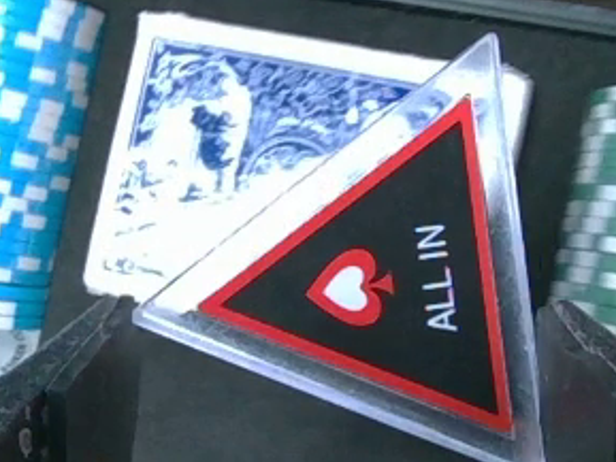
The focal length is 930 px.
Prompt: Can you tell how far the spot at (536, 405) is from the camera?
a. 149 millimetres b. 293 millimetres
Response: a

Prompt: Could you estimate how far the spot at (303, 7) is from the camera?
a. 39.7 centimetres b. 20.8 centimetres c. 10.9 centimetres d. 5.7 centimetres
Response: b

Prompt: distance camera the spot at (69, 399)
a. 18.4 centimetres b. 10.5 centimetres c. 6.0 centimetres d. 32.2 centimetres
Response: b

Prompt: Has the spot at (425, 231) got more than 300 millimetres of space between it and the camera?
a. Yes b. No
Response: b

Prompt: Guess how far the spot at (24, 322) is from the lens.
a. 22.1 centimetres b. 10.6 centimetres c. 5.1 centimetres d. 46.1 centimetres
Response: a

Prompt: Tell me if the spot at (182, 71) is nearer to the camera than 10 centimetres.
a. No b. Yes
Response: a

